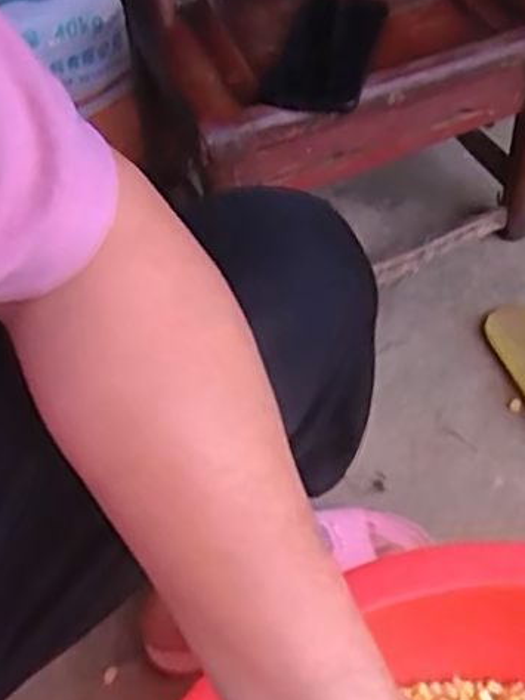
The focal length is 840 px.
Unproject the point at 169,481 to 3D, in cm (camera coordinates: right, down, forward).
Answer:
(-3.2, 4.4, 31.0)

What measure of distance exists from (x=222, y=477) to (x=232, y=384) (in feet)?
0.108

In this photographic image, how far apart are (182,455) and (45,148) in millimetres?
117

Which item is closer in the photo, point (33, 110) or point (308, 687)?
point (33, 110)

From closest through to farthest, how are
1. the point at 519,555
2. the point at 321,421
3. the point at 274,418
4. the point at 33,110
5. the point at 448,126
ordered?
the point at 33,110, the point at 274,418, the point at 321,421, the point at 519,555, the point at 448,126

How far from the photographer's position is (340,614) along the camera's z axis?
0.311 metres

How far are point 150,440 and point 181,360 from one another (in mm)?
30

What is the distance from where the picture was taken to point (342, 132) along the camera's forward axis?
70.7 cm

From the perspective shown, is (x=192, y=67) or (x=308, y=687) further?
(x=192, y=67)

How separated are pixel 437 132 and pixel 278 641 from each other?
574 mm

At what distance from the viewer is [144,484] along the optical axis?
31.5 centimetres

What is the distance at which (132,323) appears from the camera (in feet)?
1.023

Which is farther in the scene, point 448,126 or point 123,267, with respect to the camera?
point 448,126

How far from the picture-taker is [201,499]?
12.08 inches

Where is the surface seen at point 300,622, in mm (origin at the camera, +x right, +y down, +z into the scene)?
(14, 90, 305)

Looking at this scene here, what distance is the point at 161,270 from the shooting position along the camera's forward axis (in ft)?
1.043

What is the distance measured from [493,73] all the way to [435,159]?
0.268 metres

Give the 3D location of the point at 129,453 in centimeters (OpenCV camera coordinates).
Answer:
(-4.7, 3.5, 31.6)

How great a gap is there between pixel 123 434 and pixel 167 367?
0.028 meters

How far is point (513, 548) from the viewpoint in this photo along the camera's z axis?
0.599 meters

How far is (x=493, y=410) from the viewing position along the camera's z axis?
0.824m

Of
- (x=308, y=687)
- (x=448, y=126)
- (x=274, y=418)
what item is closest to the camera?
(x=308, y=687)

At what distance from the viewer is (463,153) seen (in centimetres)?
93.6
